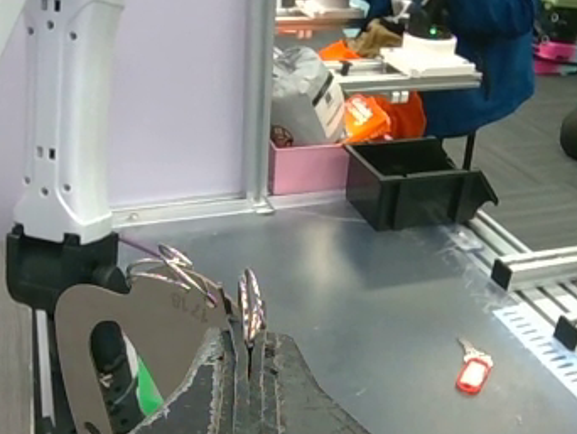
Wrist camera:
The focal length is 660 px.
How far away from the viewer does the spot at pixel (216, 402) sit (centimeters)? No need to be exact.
Around 9 centimeters

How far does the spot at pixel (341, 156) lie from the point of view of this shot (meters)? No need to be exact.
Around 0.92 meters

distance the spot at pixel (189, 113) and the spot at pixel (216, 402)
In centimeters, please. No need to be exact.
Around 78 centimeters

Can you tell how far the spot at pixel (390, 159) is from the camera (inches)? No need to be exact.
Around 36 inches

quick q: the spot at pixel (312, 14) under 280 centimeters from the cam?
Yes

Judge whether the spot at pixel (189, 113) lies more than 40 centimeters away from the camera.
Yes

